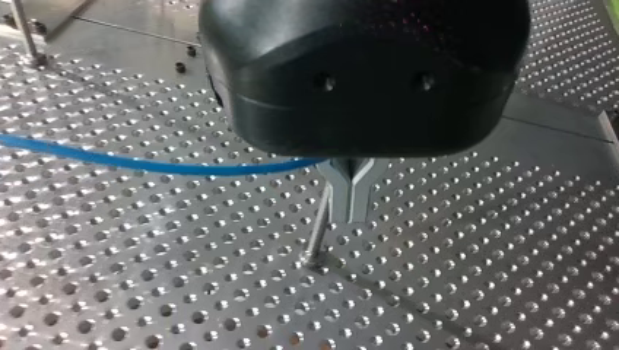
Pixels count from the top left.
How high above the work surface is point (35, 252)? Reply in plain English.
Point (35, 252) is 0.000 m above the work surface.
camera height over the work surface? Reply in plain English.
The camera is 0.265 m above the work surface.
